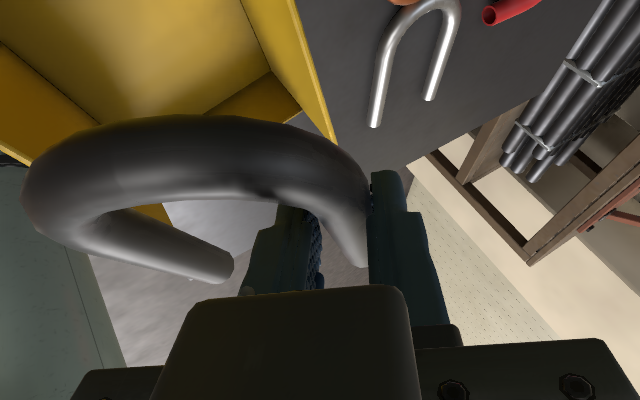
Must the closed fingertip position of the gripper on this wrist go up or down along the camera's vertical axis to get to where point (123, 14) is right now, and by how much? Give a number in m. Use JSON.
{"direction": "up", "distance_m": 0.114}

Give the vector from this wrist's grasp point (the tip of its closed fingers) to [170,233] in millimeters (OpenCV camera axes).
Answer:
(-76, 12, 21)

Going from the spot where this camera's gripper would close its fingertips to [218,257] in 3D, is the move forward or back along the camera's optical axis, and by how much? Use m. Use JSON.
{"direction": "forward", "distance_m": 0.069}

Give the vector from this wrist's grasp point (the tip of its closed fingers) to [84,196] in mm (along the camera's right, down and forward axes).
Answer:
(-66, -3, -61)

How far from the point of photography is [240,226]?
0.514m

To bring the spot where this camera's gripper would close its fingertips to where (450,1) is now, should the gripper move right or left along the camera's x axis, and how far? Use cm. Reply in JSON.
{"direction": "right", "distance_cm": 11.2}

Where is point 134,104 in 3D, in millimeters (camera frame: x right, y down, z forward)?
(-135, -69, 293)

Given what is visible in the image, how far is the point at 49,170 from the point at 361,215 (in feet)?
0.293

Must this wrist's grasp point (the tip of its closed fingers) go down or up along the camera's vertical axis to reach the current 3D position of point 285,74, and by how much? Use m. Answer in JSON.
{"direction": "up", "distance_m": 0.095}

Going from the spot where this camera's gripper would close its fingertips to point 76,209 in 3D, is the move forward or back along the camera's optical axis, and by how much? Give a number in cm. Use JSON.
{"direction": "back", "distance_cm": 5.7}

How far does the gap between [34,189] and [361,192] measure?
88 millimetres

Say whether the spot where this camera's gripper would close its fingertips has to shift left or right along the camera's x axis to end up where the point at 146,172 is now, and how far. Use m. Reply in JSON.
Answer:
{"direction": "left", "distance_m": 0.049}

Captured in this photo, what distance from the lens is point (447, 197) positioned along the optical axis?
6.727ft

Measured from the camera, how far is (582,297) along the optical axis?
1.561m

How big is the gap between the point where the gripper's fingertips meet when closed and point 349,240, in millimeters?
14

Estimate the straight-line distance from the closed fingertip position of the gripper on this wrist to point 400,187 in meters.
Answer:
0.029

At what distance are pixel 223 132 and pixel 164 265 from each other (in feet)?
0.360

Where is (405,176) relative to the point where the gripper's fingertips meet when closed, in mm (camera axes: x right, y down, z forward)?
(566, -161, 2559)

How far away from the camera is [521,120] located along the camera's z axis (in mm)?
1147

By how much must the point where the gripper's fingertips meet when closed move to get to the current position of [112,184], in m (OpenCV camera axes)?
(-0.058, -0.006, -0.064)
